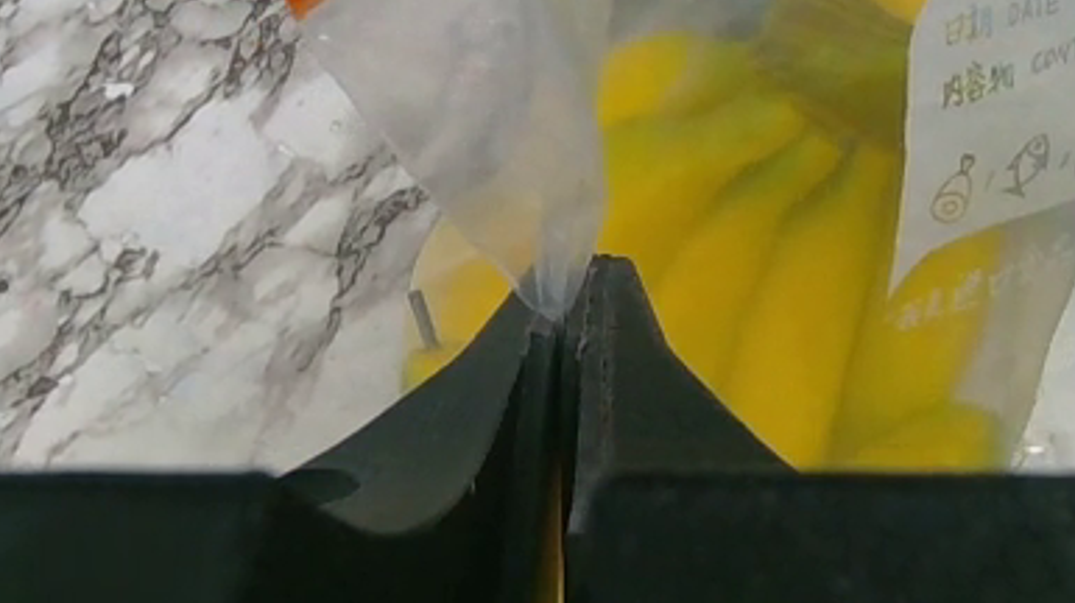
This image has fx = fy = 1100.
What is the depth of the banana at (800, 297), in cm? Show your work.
Physical size ~ 2.8 cm
Edge pixels: (757, 285), (859, 315)
Apparent size = sqrt((859 - 757)**2 + (315 - 285)**2) = 106 px
Distance from the camera = focal length * physical size / apparent size = 1100 * 2.8 / 106 = 29.1 cm
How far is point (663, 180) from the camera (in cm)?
30.1
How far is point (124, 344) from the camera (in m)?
0.311
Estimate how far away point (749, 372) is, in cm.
28.0
